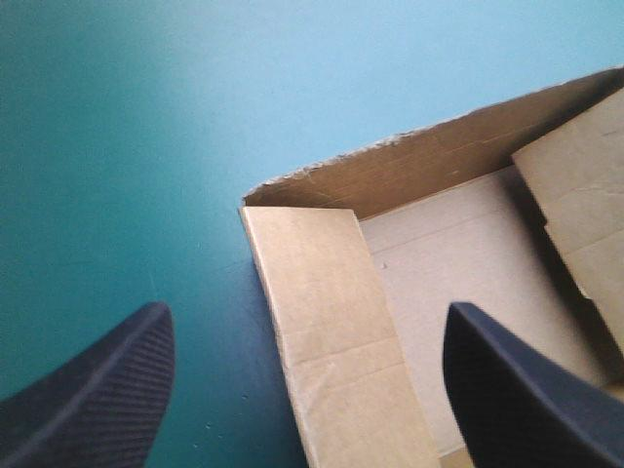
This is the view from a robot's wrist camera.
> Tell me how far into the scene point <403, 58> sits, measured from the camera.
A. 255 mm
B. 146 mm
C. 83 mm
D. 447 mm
D
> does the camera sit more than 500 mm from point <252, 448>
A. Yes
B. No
B
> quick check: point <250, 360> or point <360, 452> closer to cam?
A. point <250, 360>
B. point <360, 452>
B
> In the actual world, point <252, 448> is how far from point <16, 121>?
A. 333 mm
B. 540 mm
A
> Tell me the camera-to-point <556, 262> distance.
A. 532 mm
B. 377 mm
B
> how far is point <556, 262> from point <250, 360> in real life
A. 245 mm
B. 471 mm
A
